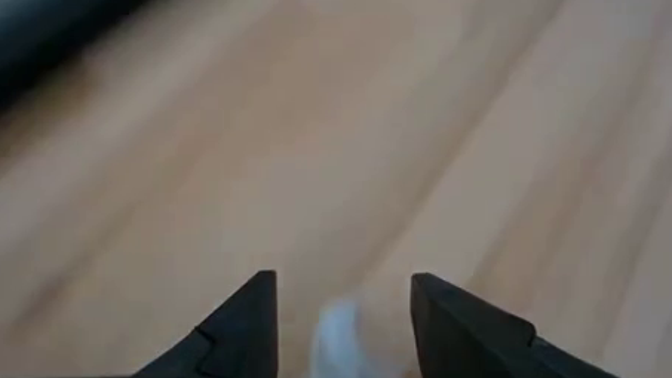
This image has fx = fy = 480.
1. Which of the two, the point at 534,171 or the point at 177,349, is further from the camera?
The point at 534,171.
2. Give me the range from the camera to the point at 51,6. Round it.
Approx. 17 centimetres.
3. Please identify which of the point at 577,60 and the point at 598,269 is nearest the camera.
The point at 598,269.
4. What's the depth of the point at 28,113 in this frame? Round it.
Approx. 16 centimetres.
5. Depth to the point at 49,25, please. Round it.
Approx. 17 centimetres.
